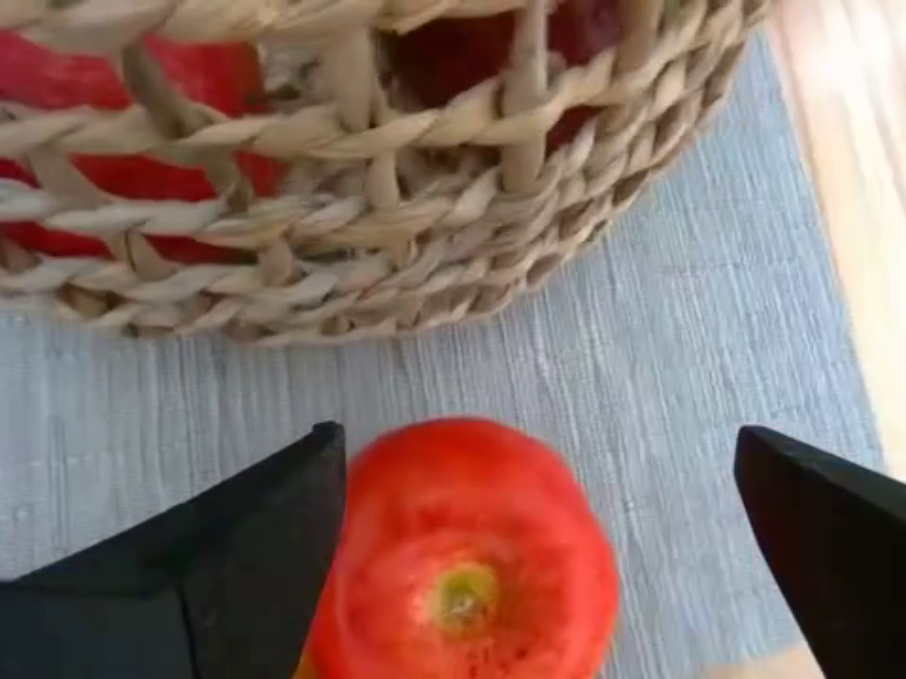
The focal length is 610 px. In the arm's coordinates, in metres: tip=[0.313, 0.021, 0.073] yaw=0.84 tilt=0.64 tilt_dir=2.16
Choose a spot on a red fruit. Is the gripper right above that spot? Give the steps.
Red fruit: pixel (459, 564)
Going straight down, the gripper lands at: (523, 454)
Gap right in the image: about -0.013 m
Gap up in the image: about -0.023 m
Image right, in the arm's axes = (cos(yaw), sin(yaw)) = (cos(0.84), sin(0.84)) = (0.667, 0.745)
Image up, in the arm's axes = (-sin(yaw), cos(yaw)) = (-0.745, 0.667)
Move = gap right * image right + gap up * image up = -0.013 * (0.667, 0.745) + (-0.023) * (-0.745, 0.667) = (0.008, -0.025) m
Goal = tip + move = (0.313, 0.021) + (0.008, -0.025) = (0.321, -0.004) m
Length of the move = sqrt(0.008^2 + (-0.025)^2) = 0.026 m
Lined up (within 0.02 m)? 0.026 >= 0.02, so no
